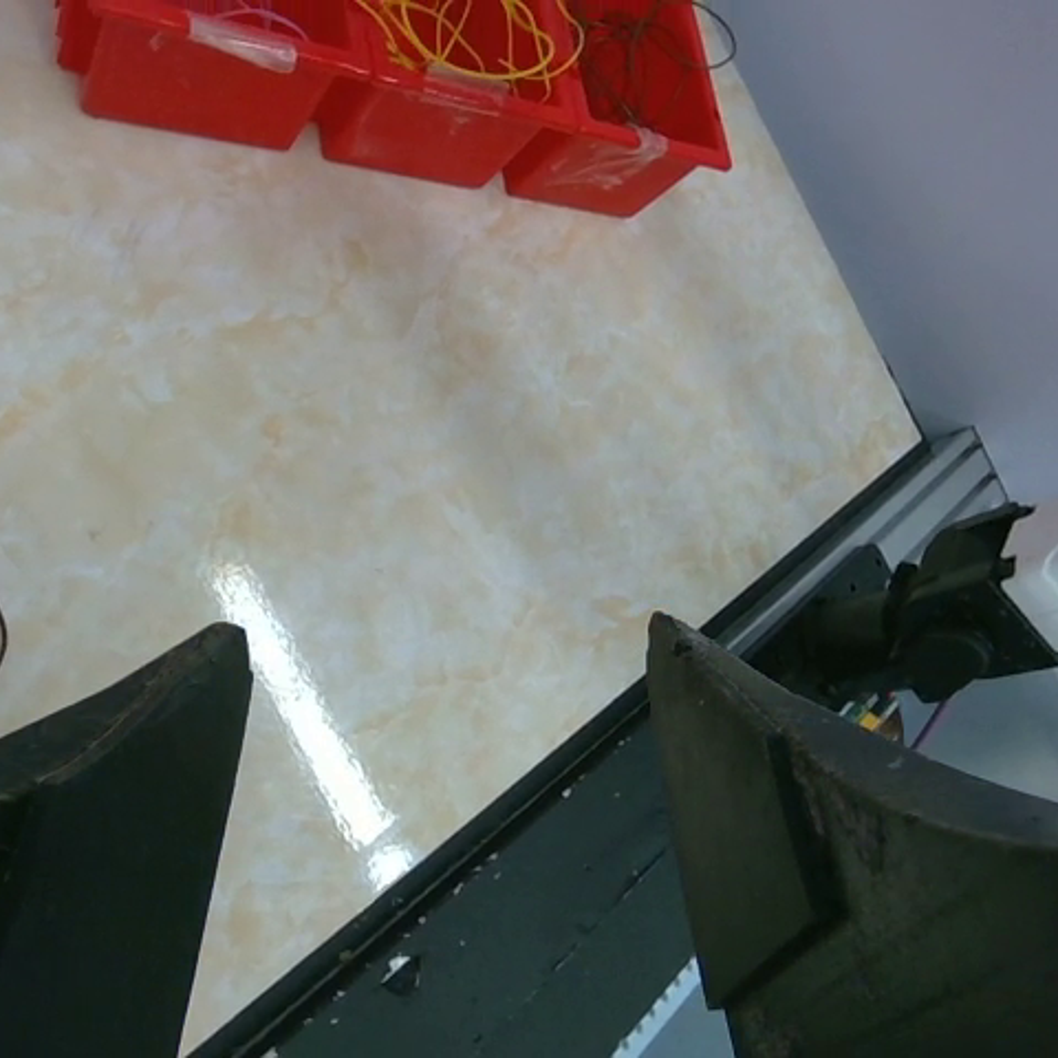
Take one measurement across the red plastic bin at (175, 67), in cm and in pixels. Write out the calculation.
Physical size ≈ 12.1 cm
Edge pixels: (84, 74), (364, 74)
Size in pixels = 364 - 84 = 280 px
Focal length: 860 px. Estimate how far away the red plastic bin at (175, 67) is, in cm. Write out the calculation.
Depth = focal length × physical size / size in pixels = 860 × 12.1 / 280 = 37.2 cm
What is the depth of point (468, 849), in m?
0.408
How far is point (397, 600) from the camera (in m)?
0.418
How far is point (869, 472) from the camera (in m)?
0.651
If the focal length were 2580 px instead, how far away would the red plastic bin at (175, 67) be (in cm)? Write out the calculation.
Depth = focal length × physical size / size in pixels = 2580 × 12.1 / 280 = 111.5 cm
